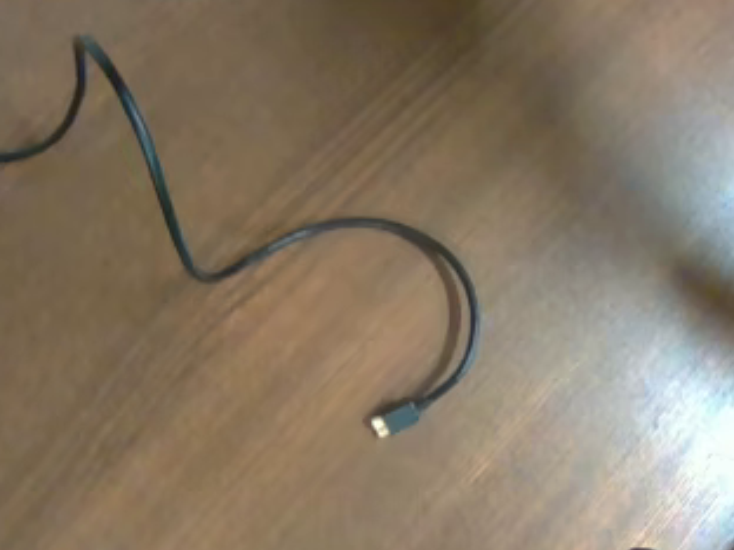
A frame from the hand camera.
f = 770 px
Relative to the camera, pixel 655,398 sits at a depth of 485 millimetres.
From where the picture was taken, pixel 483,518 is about 460 millimetres away.
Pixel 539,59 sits 526 millimetres from the camera.
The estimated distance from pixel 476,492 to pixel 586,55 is 297 millimetres.
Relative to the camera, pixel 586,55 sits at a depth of 530 millimetres.
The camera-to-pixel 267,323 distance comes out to 473 millimetres.
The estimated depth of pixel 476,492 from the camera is 463 millimetres.
